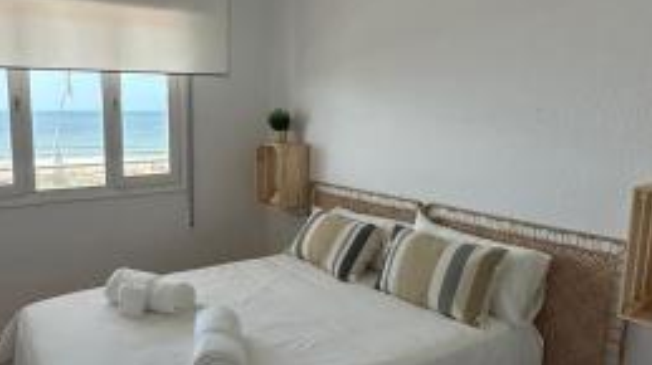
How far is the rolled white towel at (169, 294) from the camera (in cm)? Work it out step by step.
Endpoints: (148, 296), (196, 296)
True size ≈ 20.1 cm
Size in the image = 196 − 148 = 48 px
Focal length ≈ 510 px
Distance = focal length × true size ÷ size in the image = 510 × 20.1 ÷ 48 = 213.6 cm
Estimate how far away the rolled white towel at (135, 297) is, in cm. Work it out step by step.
Endpoints: (133, 280), (133, 318)
True size ≈ 15.7 cm
Size in the image = 318 − 280 = 38 px
Distance = focal length × true size ÷ size in the image = 510 × 15.7 ÷ 38 = 210.7 cm
